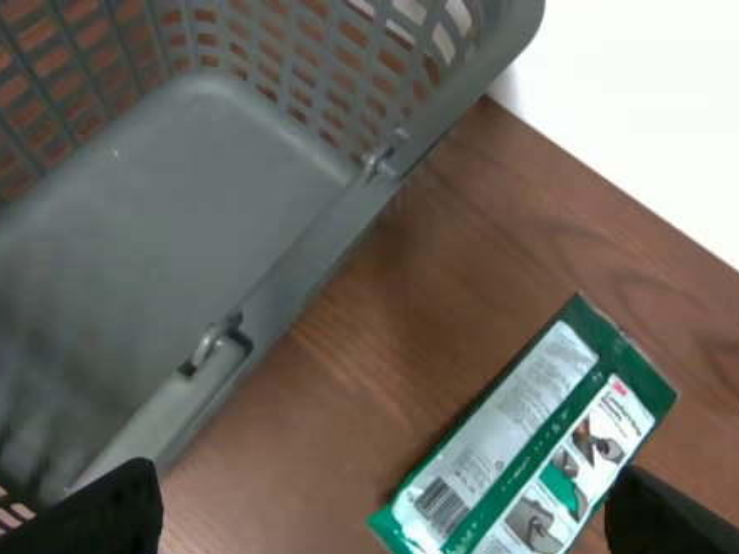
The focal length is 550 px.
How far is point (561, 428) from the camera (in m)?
0.47
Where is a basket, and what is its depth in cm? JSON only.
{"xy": [202, 133], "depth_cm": 50.9}
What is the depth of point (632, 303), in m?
0.55
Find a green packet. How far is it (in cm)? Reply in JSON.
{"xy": [481, 521], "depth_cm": 42.3}
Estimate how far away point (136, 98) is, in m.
0.48
